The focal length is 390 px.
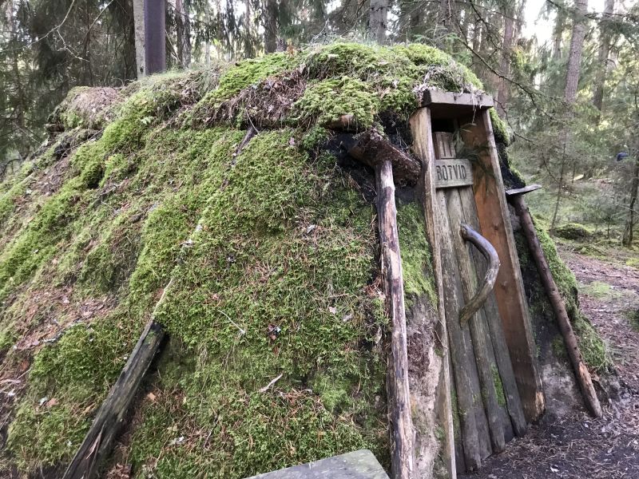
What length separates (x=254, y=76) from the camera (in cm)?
404

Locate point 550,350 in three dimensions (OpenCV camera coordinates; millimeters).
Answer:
(2295, 1098, 3916)

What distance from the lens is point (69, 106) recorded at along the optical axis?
6.85 m

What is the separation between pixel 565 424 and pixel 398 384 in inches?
92.6

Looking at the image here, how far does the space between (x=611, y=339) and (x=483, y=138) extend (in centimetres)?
384

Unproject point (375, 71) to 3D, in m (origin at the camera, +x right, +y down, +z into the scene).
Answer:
(0.48, -1.44, 3.38)

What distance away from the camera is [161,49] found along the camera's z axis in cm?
710

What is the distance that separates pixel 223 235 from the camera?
3074 millimetres

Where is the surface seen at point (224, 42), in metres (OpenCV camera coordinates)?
(-2.23, -4.64, 9.29)

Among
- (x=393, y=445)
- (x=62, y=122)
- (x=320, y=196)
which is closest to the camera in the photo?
(x=393, y=445)

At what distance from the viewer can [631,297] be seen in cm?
705

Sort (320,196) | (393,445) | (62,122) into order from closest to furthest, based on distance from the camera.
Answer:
(393,445) → (320,196) → (62,122)

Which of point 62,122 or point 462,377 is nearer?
point 462,377

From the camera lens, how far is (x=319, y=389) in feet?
8.11

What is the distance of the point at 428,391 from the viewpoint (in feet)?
8.96

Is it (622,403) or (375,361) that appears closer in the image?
(375,361)

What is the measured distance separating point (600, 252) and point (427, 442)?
33.4 feet

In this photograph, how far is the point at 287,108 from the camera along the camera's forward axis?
3445mm

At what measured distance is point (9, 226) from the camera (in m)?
5.32

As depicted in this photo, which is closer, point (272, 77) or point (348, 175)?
point (348, 175)

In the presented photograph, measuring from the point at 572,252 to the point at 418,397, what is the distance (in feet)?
31.9

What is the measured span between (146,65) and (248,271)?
5967 millimetres

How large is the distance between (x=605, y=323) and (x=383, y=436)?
210 inches
